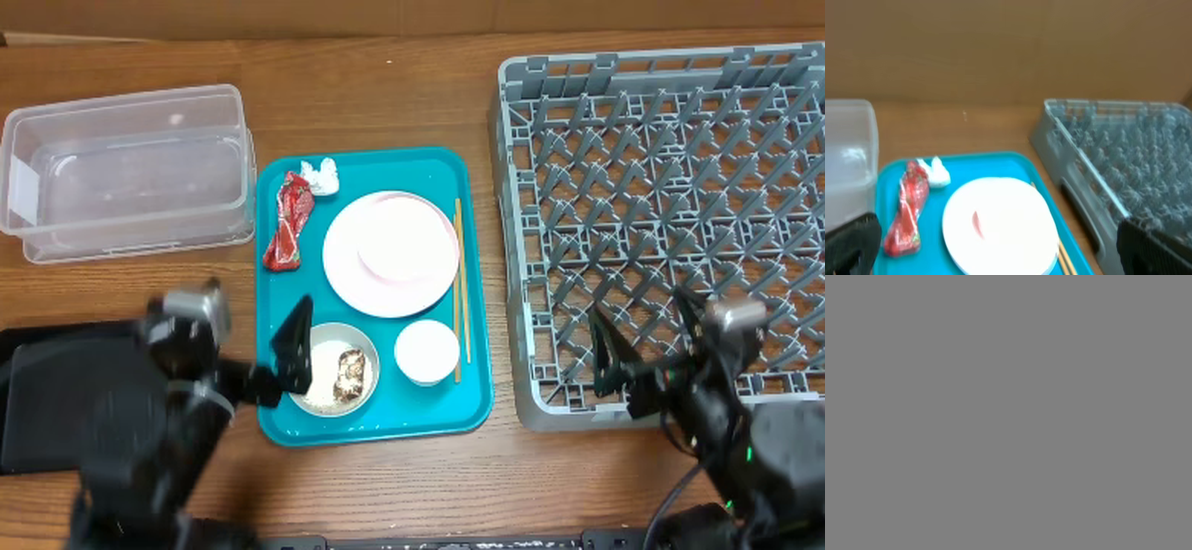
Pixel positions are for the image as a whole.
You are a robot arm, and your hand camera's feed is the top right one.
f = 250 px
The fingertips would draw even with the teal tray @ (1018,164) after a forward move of 39.0 centimeters.
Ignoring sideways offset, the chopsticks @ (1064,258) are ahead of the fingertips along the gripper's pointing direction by 20.4 centimeters.
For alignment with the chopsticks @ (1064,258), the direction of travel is right.
